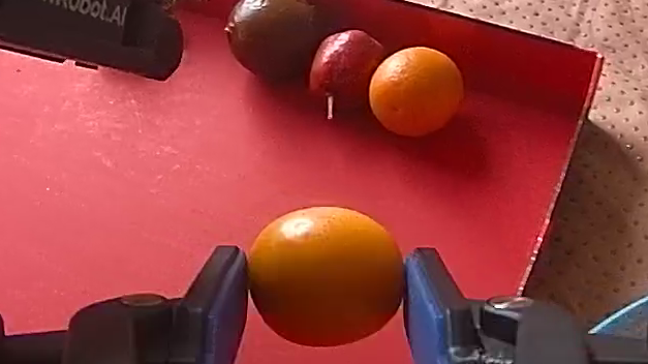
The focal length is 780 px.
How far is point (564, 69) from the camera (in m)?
0.295
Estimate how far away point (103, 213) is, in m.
0.279
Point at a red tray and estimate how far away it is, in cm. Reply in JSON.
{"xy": [31, 190], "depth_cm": 28.8}
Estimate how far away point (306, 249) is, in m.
0.129
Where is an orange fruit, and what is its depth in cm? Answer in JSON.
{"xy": [325, 270], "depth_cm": 12.8}
